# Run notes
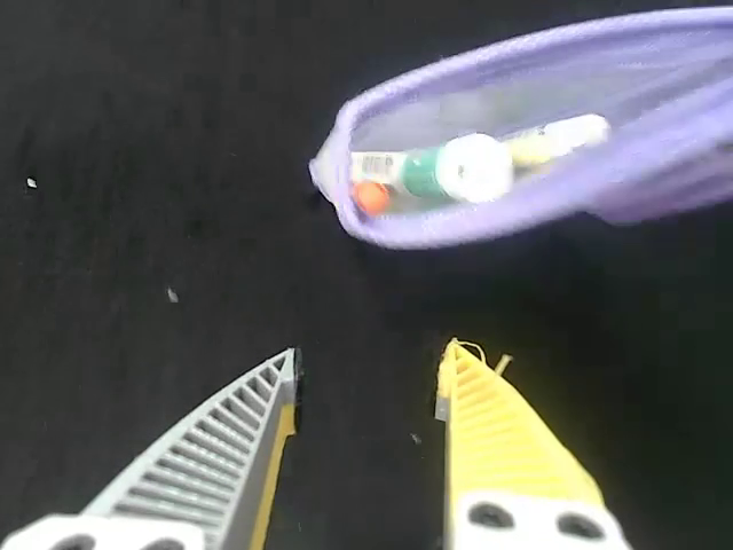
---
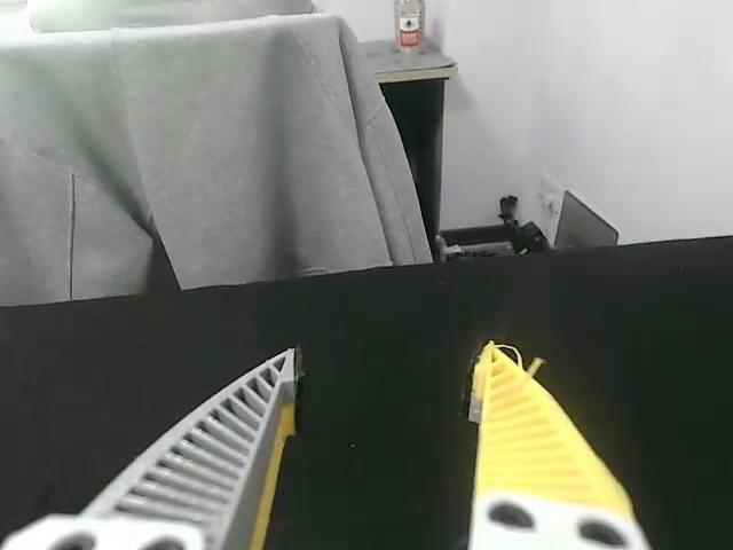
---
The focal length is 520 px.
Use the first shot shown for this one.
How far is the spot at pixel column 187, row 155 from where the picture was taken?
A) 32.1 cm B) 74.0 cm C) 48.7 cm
A) 32.1 cm
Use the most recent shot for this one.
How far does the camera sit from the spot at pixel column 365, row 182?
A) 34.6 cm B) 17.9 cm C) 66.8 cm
C) 66.8 cm
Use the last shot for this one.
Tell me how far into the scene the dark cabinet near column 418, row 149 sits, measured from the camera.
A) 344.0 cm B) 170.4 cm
B) 170.4 cm
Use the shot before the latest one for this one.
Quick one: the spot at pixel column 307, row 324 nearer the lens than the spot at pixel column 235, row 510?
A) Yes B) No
B) No
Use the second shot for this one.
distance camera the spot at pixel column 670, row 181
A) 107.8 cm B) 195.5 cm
A) 107.8 cm
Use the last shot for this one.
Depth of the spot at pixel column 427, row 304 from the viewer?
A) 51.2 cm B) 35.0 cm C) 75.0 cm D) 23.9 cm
A) 51.2 cm
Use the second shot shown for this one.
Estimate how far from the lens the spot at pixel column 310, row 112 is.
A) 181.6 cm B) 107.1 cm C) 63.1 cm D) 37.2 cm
C) 63.1 cm
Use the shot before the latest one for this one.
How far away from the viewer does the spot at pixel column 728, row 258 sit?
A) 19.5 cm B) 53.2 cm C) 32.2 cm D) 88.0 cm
C) 32.2 cm
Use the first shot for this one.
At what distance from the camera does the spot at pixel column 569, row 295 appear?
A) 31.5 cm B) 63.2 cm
A) 31.5 cm
